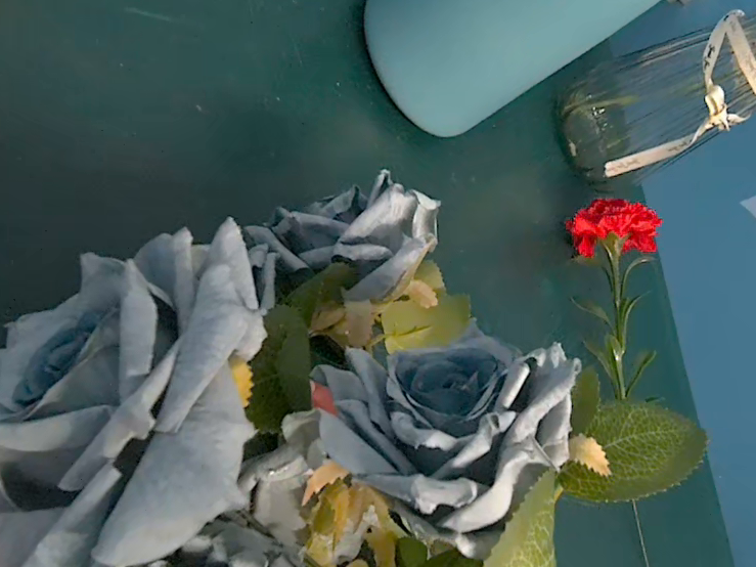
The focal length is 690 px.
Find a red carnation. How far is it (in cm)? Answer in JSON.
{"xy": [627, 220], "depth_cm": 50.1}
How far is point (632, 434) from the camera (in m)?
0.221
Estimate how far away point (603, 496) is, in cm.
20.9
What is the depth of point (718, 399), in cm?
67.5
